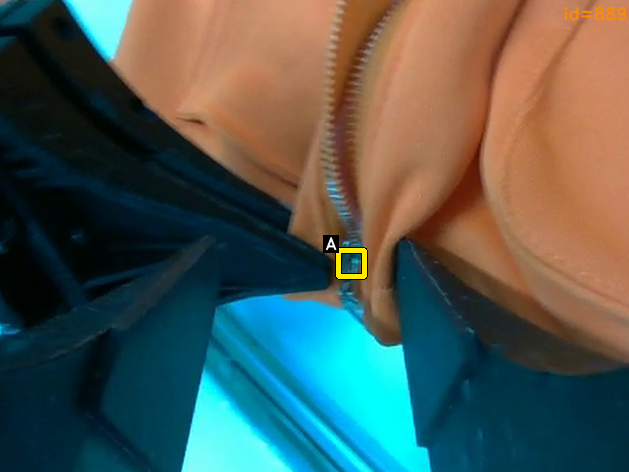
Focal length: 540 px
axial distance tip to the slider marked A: 1.2 centimetres
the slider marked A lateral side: Right
